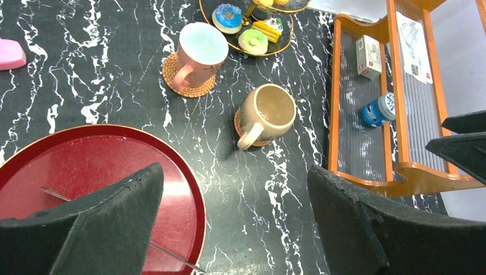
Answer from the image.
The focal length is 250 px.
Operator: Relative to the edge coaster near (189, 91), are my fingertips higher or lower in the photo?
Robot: The fingertips are lower in the photo.
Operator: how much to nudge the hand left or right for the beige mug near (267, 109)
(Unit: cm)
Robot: Laterally, the beige mug near (267, 109) lies away from the gripper tips by 6.0 cm to the right.
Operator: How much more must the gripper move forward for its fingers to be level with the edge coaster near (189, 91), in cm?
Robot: The edge coaster near (189, 91) lies ahead of the gripper tips, along the gripper axis, by 30.0 cm.
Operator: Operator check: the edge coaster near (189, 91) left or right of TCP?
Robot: For alignment with the edge coaster near (189, 91), the direction of travel is left.
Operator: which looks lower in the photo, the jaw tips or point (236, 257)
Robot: Point (236, 257) is lower in the photo.
